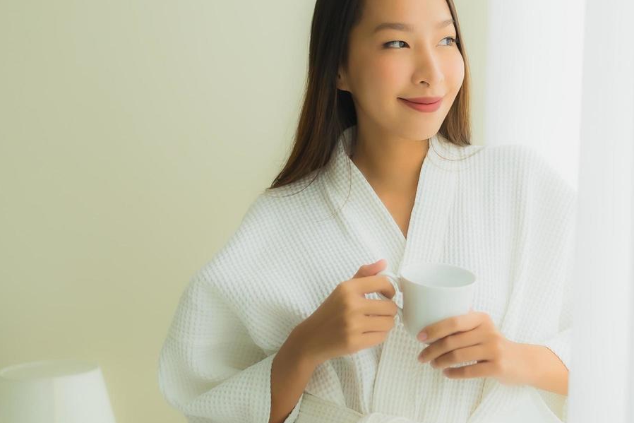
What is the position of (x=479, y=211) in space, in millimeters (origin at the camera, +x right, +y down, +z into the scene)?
(238, 0, 1232)

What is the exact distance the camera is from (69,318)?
1947mm

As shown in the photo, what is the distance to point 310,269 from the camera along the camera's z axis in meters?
1.24

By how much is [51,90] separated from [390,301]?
1119 mm

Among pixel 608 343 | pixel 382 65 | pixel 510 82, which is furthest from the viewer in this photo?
pixel 510 82

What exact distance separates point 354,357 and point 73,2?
1128 mm

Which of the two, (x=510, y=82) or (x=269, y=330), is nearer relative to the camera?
(x=269, y=330)

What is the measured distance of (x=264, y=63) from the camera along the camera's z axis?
1867mm

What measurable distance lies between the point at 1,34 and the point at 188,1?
16.4 inches

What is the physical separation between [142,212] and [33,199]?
0.79 ft

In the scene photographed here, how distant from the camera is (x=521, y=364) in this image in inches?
42.9

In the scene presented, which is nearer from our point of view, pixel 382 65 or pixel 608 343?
pixel 608 343

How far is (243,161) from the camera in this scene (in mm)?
1890

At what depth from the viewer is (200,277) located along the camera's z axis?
1.25 meters

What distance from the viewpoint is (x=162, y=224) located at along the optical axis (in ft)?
6.28

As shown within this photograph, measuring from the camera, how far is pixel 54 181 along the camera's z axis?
1.93 metres

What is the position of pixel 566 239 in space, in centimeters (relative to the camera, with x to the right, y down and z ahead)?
(36, 4, 119)

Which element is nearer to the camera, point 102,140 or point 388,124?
point 388,124

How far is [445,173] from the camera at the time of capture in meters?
1.27

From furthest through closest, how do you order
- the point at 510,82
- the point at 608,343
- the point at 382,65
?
1. the point at 510,82
2. the point at 382,65
3. the point at 608,343

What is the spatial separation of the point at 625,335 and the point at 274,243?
0.58 m

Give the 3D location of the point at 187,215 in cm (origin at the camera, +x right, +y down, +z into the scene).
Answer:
(-28, 1, 191)

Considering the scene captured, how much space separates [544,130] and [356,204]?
1.64 ft
